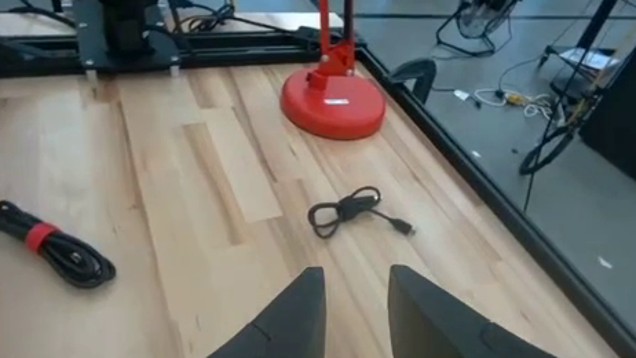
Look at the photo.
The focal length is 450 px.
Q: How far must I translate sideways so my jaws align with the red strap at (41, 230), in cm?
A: Estimate: 24.6 centimeters to the left.
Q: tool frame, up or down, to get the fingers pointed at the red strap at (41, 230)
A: Move the gripper down.
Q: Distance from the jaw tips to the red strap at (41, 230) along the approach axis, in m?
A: 0.249 meters forward.
